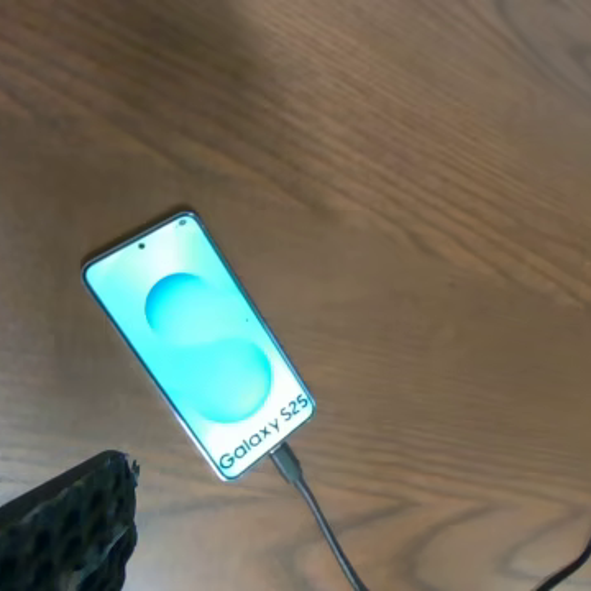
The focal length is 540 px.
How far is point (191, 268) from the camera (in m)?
0.300
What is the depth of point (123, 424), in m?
0.286
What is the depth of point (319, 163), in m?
0.359
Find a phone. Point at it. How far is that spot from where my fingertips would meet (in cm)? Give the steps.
Where the fingertips would meet: pixel (368, 485), depth ≈ 9.5 cm
Phone: pixel (166, 289), depth ≈ 29.3 cm
Ahead = object depth − fingertip depth = 29.3 − 9.5 = 19.8 cm
Right of the fingertips ≈ -11.3 cm
Down from the fingertips ≈ -3.7 cm
Total distance = √(ahead² + right² + down²) = √(19.8² + (-11.3)² + (-3.7)²) = 23.1 cm
